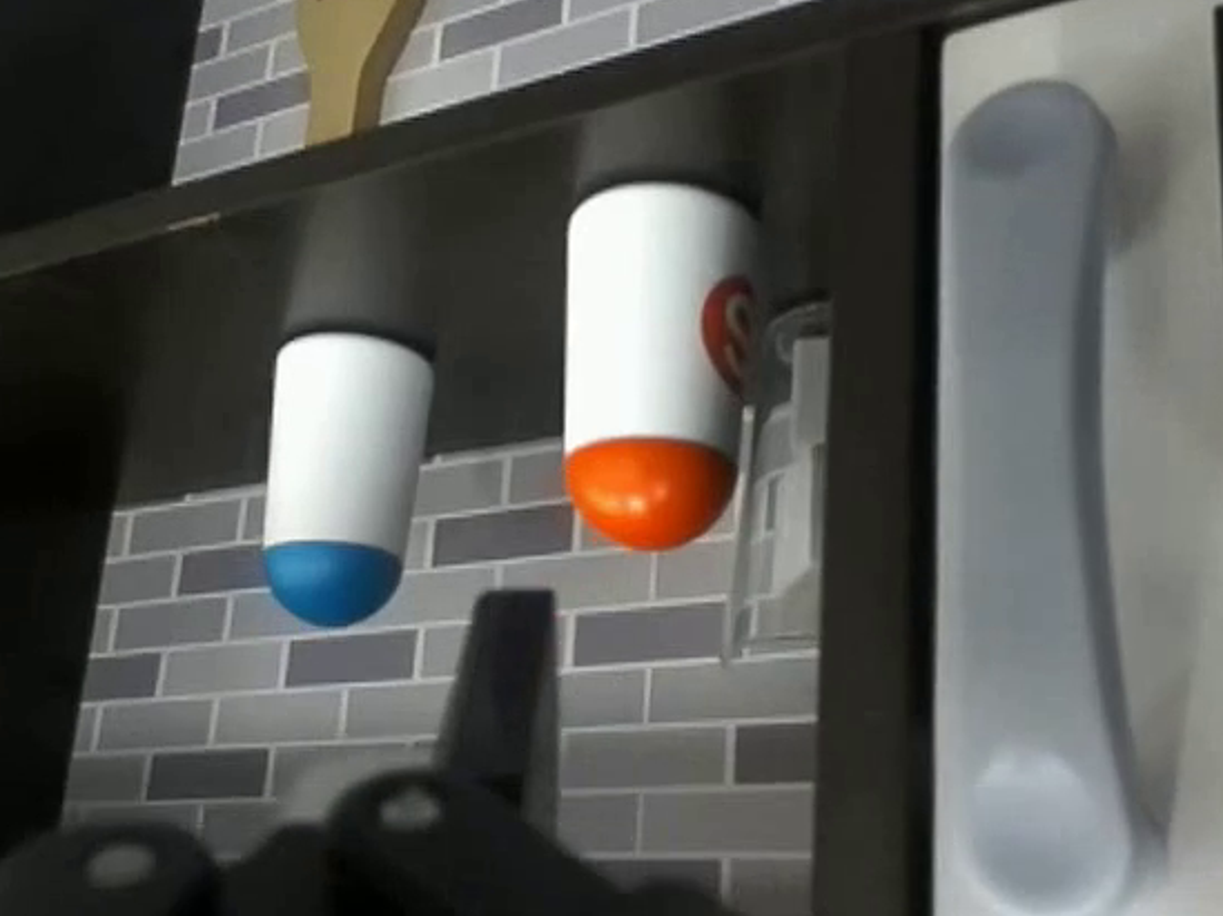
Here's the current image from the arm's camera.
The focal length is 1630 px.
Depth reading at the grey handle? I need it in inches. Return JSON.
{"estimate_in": 6.9}
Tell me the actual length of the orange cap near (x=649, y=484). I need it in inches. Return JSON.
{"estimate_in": 1.0}
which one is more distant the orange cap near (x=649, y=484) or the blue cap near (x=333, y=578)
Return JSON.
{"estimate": "blue cap"}
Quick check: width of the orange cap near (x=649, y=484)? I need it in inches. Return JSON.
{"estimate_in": 0.7}
